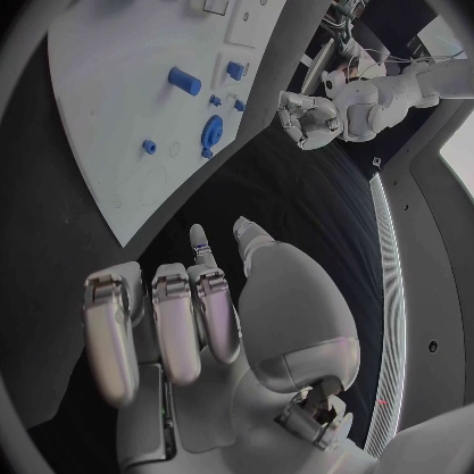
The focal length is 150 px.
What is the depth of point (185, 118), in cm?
18.7
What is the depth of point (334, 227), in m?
1.14
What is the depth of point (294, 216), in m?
0.95
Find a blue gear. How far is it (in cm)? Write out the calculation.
Position in the image: (213, 130)
Endpoints: (203, 155), (219, 116)
Span in pixels = √((219 - 203)² + (155 - 116)²) = 42 px
Actual span ≈ 7.5 cm
Distance from the camera = focal length · actual span / span in pixels = 150 · 7.5 / 42 = 26.8 cm
